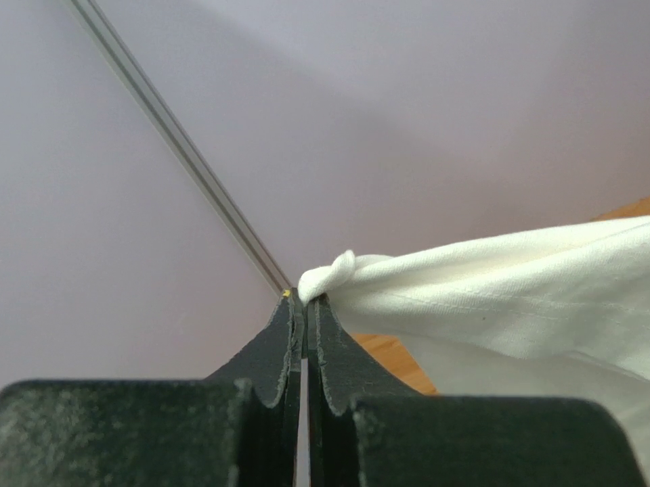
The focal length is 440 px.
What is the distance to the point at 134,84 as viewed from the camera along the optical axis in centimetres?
68.6

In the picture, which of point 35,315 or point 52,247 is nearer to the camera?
point 35,315

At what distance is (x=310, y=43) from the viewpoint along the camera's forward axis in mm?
689

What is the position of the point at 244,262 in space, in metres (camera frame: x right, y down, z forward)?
(-0.154, 0.037, 0.838)

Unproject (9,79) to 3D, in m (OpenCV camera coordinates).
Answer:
(-0.351, -0.183, 0.473)

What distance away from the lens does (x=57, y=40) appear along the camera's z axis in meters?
0.574

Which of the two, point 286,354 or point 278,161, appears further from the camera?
point 278,161

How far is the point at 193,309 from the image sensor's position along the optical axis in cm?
61.8

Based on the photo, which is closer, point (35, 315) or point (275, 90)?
point (35, 315)

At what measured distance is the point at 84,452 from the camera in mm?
29

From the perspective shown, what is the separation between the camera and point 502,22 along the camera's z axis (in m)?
0.678

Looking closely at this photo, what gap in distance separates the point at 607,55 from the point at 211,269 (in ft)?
2.342

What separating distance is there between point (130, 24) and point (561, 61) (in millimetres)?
677

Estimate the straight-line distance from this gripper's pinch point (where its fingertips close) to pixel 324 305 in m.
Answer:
0.024

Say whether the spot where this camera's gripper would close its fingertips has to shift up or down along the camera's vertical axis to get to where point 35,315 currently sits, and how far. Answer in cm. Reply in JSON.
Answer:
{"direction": "down", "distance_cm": 4.4}

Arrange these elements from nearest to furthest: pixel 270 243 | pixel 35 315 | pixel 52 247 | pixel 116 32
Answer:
pixel 35 315
pixel 52 247
pixel 116 32
pixel 270 243

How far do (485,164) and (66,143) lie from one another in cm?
66.1

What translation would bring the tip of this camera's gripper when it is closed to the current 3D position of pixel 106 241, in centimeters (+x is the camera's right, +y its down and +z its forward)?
(-25.2, -2.3, 35.9)

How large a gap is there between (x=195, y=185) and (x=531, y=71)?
0.593 metres

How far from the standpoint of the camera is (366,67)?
0.709 metres

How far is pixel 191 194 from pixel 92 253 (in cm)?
29.3

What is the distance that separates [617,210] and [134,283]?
0.856 meters

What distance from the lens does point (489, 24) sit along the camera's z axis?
67.9 centimetres

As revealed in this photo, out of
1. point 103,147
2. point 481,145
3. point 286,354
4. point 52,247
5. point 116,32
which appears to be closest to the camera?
point 286,354

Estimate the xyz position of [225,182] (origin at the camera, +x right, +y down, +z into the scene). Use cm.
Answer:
(-18.4, -11.3, 80.8)

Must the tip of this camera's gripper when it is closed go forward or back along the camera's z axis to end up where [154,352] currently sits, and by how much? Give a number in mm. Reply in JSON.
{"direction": "forward", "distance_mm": 356}

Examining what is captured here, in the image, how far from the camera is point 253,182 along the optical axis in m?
0.810
